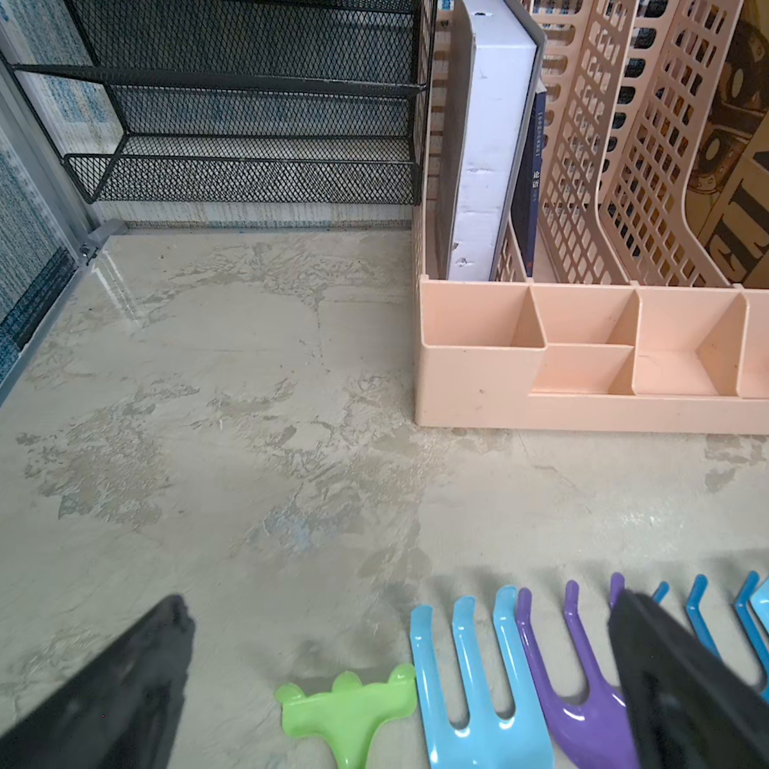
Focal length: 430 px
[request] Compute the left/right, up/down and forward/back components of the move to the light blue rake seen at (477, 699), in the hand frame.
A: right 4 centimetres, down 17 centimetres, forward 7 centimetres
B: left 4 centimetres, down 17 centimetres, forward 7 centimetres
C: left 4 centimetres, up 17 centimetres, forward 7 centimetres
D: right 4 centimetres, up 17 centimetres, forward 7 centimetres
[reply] A: right 4 centimetres, down 17 centimetres, forward 7 centimetres
